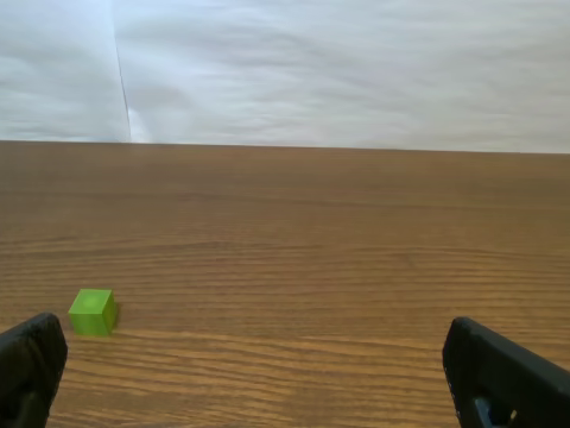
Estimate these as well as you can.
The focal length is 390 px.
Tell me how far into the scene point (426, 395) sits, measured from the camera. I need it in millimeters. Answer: 276 mm
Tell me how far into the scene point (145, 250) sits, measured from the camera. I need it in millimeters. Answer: 396 mm
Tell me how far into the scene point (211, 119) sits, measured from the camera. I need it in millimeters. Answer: 617 mm
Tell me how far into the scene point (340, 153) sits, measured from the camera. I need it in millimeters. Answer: 625 mm
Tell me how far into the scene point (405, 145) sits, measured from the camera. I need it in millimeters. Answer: 651 mm
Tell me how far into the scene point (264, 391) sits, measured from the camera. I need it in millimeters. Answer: 269 mm
